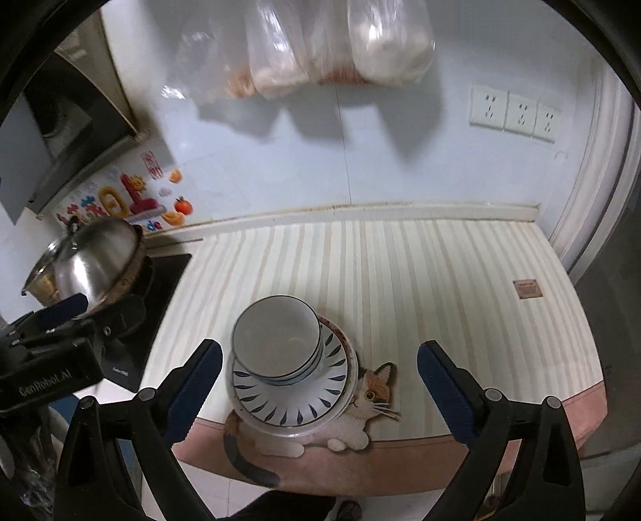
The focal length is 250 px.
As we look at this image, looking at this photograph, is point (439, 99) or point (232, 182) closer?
point (439, 99)

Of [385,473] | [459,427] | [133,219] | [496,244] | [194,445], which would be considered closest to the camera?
[459,427]

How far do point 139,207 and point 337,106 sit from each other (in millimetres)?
635

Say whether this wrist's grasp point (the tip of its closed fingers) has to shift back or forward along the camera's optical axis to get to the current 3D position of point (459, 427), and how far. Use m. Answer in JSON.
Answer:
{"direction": "back", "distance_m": 0.062}

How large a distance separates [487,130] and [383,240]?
35.9 cm

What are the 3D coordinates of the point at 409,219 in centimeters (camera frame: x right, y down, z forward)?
(22.3, -13.5, 57.9)

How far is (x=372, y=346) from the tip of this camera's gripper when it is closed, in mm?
299

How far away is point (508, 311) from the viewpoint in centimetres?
38.4

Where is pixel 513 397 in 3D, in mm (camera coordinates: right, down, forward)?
(327, 209, 283)

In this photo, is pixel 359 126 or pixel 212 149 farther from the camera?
pixel 212 149

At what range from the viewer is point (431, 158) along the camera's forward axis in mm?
456

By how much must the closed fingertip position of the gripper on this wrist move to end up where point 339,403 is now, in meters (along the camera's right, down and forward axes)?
(0.026, 0.143, 0.181)

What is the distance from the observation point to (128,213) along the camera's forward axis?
61.6cm

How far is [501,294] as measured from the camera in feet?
1.346

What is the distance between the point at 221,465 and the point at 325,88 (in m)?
0.678

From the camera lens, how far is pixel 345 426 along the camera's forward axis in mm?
322

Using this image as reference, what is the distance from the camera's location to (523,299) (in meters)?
0.390

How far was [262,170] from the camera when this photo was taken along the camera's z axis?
514 millimetres

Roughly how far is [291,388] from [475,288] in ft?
1.295

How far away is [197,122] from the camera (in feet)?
1.354

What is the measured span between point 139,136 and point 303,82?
363 millimetres

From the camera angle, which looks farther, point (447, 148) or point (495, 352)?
point (447, 148)

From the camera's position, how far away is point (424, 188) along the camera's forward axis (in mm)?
519

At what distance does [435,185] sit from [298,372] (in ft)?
1.618

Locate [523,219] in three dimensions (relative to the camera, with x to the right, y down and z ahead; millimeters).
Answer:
(581, -155, 520)

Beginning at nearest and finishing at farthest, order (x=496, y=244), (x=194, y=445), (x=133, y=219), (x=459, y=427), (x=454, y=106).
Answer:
(x=459, y=427) < (x=194, y=445) < (x=454, y=106) < (x=496, y=244) < (x=133, y=219)

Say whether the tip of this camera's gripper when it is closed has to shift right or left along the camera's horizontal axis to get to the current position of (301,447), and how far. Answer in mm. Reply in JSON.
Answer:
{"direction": "left", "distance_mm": 29}
